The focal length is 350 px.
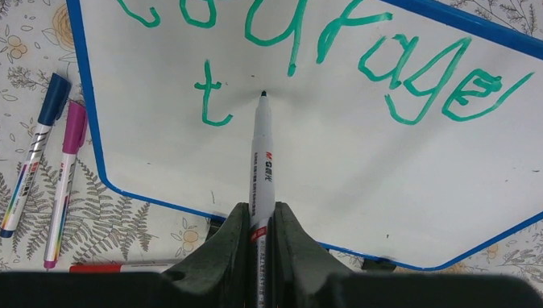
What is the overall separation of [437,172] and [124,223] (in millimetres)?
250

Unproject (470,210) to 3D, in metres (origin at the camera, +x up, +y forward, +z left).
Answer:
(-0.039, 0.237, -0.136)

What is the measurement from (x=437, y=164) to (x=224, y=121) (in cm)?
12.9

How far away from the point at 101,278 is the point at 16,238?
329 mm

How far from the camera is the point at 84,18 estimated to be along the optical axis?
0.546ft

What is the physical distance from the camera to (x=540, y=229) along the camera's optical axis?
0.356m

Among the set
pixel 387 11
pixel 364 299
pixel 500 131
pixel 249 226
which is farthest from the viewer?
pixel 500 131

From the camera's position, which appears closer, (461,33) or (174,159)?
(461,33)

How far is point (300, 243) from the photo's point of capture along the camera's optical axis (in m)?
0.098

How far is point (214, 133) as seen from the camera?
21.6 cm

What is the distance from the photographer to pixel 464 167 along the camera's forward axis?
0.207m

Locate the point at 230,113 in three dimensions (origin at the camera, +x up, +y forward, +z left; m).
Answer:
(0.023, 0.201, 0.024)

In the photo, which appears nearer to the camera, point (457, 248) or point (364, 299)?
point (364, 299)

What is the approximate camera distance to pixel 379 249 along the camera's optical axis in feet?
0.974

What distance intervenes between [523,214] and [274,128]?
6.95 inches

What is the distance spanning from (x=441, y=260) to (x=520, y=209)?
8.8cm

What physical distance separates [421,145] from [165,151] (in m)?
0.162

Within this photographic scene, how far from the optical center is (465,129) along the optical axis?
0.185 m

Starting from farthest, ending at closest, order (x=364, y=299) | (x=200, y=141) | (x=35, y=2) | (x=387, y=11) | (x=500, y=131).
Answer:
(x=35, y=2), (x=200, y=141), (x=500, y=131), (x=387, y=11), (x=364, y=299)

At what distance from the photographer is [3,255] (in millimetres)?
286

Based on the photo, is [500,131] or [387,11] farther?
[500,131]

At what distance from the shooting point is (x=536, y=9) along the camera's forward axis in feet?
1.105

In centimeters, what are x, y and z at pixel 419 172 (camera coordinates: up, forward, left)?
(-1.2, 21.6, -9.1)
